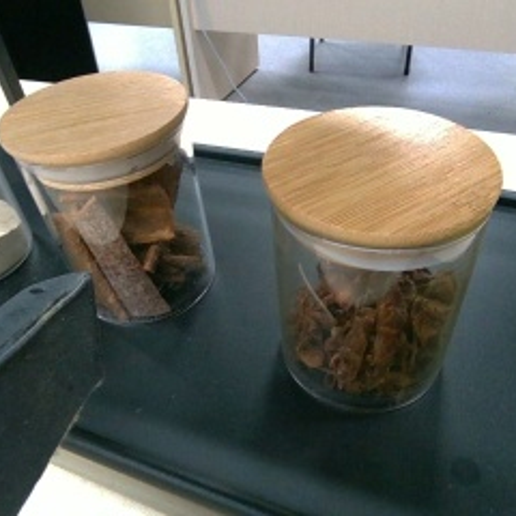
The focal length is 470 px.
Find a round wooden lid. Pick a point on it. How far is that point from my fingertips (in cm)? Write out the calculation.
Where the fingertips would meet: at (307, 285), depth ≈ 11.2 cm
Round wooden lid: at (383, 177), depth ≈ 13.0 cm
Ahead = object depth - fingertip depth = 13.0 - 11.2 = 1.8 cm
Right of the fingertips ≈ 2.3 cm
Down from the fingertips ≈ -2.9 cm
Distance = √(ahead² + right² + down²) = √(1.8² + 2.3² + (-2.9)²) = 4.1 cm
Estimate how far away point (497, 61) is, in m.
2.087
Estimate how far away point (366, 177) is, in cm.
13.1
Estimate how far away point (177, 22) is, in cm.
151.9
